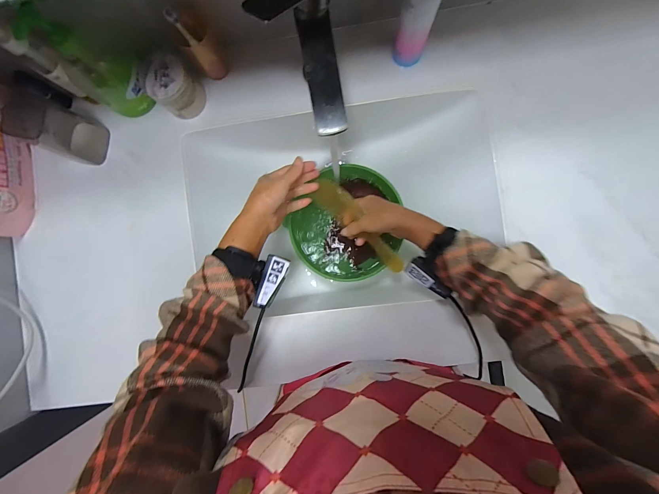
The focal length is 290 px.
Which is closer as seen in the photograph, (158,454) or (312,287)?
(158,454)

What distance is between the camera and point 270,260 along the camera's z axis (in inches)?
14.89

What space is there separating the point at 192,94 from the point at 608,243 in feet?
2.111

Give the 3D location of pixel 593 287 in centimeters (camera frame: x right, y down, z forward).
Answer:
(38.5, 6.0, 42.7)

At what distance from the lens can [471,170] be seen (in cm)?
46.8

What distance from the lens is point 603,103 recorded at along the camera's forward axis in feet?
1.373

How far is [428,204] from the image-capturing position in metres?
0.537

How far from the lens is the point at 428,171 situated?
525mm

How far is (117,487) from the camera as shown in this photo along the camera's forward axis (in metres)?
0.186

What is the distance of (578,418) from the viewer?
211mm

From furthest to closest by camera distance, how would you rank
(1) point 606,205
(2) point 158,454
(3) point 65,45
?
(1) point 606,205
(3) point 65,45
(2) point 158,454

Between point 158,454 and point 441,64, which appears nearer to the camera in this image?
point 158,454

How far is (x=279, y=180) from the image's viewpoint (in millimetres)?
401

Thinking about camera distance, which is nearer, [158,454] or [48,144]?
[158,454]

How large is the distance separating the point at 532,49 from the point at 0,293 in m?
0.877

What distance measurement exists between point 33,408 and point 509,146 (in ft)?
2.760

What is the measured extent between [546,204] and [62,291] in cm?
76.5

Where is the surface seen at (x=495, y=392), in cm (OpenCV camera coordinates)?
(13.3, 11.7, 23.5)

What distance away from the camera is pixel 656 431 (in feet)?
0.546

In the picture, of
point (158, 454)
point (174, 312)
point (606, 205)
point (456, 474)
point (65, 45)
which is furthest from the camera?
point (606, 205)

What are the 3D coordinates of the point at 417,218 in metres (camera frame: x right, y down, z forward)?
(0.117, -0.038, 0.390)

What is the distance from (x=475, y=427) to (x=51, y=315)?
616 millimetres

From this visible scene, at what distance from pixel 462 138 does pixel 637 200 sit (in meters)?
0.254
